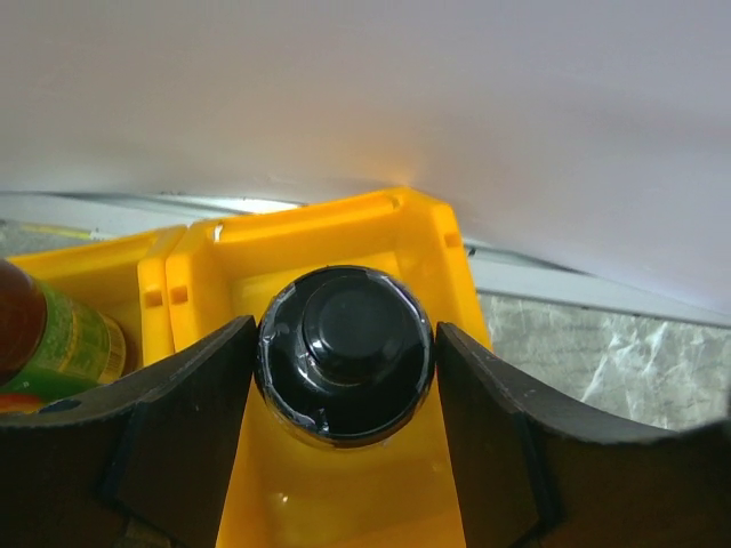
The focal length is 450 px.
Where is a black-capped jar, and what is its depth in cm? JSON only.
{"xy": [346, 364], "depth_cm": 11.8}
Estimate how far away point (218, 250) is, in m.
0.22
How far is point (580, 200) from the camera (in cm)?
20.7
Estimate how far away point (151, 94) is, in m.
0.18
